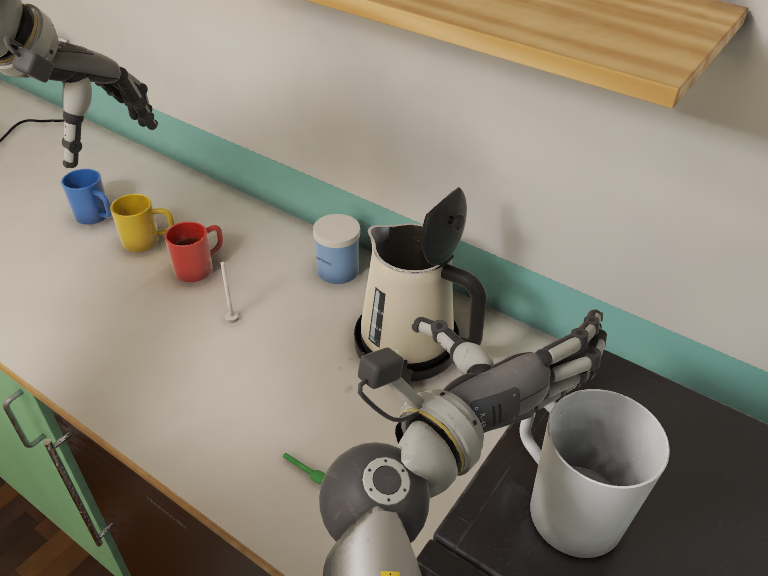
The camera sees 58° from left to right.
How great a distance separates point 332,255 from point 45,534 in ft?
4.128

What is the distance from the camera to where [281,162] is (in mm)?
1397

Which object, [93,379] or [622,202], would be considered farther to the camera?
[93,379]

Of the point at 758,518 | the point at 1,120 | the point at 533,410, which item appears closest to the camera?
the point at 533,410

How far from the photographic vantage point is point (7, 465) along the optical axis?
5.699 ft

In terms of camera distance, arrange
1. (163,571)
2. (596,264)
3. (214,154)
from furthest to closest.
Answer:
(214,154), (163,571), (596,264)

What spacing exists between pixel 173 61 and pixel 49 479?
3.073ft

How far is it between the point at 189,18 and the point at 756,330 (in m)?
1.116

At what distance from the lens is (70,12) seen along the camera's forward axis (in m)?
1.537

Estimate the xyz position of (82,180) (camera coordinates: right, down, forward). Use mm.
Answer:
(-622, -222, 1434)

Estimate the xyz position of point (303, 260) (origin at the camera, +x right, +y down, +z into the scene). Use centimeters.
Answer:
(-15.8, -5.4, 136.2)

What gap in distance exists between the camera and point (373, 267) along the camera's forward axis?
1065 millimetres

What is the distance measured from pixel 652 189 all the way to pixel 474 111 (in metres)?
0.286

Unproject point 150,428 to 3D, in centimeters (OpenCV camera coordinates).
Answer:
(-35.6, 21.4, 106.1)

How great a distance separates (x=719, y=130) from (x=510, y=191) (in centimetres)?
32.6

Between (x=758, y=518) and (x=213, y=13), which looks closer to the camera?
(x=758, y=518)

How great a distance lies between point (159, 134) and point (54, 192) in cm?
26.2

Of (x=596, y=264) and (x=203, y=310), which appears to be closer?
(x=596, y=264)

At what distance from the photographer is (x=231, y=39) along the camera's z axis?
4.217 feet

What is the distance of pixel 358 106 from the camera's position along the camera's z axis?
1193mm

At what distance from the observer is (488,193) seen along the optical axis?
1.133 m

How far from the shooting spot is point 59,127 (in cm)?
171.8

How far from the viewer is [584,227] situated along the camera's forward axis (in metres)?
1.060
